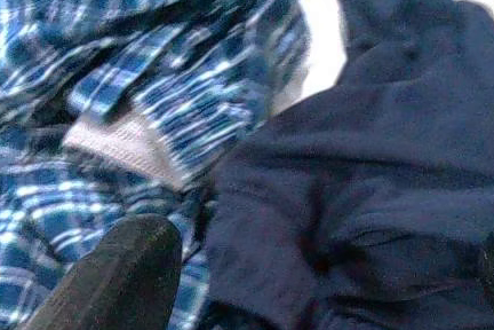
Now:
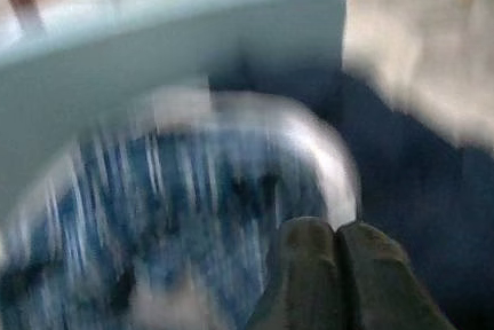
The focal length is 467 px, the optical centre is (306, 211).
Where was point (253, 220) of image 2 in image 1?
[224, 34]
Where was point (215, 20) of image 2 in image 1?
out of view
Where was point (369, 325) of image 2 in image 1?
on the gripper
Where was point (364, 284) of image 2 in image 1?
on the gripper
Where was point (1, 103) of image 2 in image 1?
out of view
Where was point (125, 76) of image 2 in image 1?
out of view
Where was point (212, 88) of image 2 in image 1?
out of view
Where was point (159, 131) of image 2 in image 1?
out of view
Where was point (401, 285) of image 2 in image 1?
on the gripper
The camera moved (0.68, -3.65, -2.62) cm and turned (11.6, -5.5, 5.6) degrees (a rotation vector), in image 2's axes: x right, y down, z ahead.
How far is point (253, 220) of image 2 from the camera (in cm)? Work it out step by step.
In image 1: (224, 34)
Lens distortion: small
Without the rotation = (224, 34) rotated by (-11.6, 5.5, -5.6) degrees = (261, 143)
Shift in y = 143 - 220 = -77 px
Pixels from centre = 143 - 211 = -68 px
Depth = (focal length * move down - pixels from centre * move ahead) / shift = (467 * (-3.65) - (-68) * (-2.62)) / (-77) = (-1704.55 - 178.16) / (-77) = -1882.71 / (-77) = 24.5 cm
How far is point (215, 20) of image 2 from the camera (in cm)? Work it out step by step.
In image 1: out of view, so can't triangulate
Depth: about 38.1 cm
